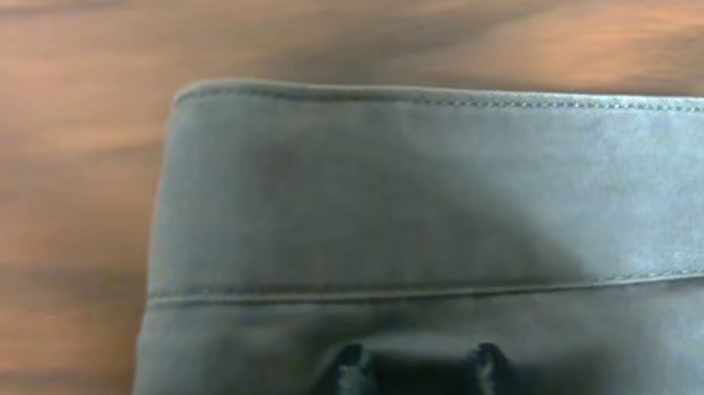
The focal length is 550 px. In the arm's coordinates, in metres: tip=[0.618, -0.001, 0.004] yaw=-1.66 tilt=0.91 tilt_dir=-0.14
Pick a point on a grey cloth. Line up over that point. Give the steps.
Grey cloth: pixel (693, 247)
Spot straight below the gripper: (412, 378)
Error right in the image ≈ 0.062 m
Error up in the image ≈ 0.028 m
Image right, in the arm's axes = (cos(yaw), sin(yaw)) = (cos(-1.66), sin(-1.66)) = (-0.089, -0.996)
Image up, in the arm's axes = (-sin(yaw), cos(yaw)) = (0.996, -0.089)
Move = error right · image right + error up · image up = 0.062 · (-0.089, -0.996) + 0.028 · (0.996, -0.089) = (0.022, -0.064) m
Target = tip + move = (0.618, -0.001) + (0.022, -0.064) = (0.640, -0.065) m
Length of the move = √(0.022² + (-0.064)²) = 0.068 m
Lined up before the move (within 0.02 m)? 0.068 ≥ 0.02, so no
